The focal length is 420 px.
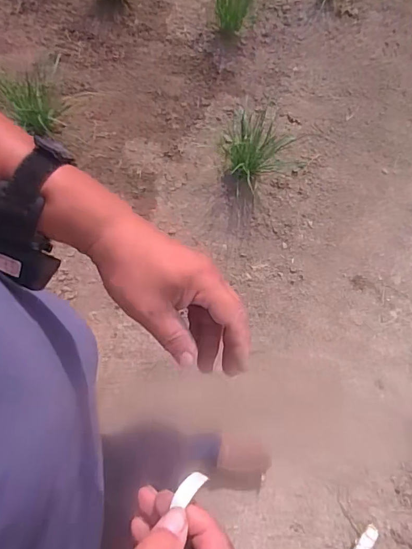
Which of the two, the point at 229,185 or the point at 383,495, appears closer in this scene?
the point at 383,495

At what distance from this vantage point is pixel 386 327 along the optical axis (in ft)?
4.048

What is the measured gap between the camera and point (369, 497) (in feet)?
3.654

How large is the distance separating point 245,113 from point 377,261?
0.681m

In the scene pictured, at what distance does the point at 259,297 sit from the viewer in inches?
50.93

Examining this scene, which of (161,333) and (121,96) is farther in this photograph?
(121,96)

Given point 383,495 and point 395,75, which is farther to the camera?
point 395,75

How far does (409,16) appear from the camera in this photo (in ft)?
5.061

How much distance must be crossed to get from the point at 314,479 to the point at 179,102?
4.325ft

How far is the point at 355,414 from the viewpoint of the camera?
117.2cm

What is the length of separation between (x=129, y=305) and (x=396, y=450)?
109.2 centimetres

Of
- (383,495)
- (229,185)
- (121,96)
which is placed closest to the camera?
(383,495)

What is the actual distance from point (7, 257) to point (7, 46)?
1.664m

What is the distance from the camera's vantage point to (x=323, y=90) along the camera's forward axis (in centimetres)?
150.5

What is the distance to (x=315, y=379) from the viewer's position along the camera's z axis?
1208mm

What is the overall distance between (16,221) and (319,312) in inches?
41.70

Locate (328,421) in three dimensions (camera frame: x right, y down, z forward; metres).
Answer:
(0.363, 0.410, 1.186)

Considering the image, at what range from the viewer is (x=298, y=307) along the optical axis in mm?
1265

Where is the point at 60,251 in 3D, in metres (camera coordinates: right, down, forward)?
(-0.434, -0.084, 1.359)

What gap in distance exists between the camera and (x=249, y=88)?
1.509m

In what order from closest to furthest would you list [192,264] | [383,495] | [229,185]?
[192,264], [383,495], [229,185]

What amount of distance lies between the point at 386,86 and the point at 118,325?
1281 mm

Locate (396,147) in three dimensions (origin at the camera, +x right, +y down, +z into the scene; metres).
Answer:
(0.704, -0.468, 1.416)
